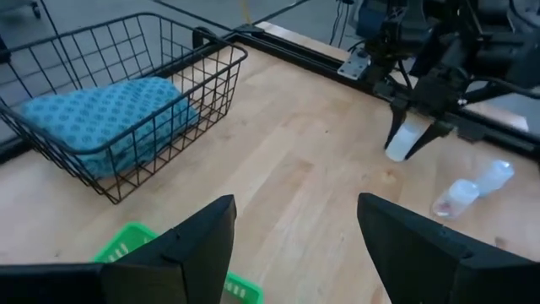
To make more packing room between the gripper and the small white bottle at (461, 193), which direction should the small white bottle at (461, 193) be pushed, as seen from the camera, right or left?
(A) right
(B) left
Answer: (A)
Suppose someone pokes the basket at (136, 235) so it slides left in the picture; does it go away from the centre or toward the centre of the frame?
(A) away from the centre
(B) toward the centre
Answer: (A)
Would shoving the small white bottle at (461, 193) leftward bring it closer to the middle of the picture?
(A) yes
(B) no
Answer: (A)
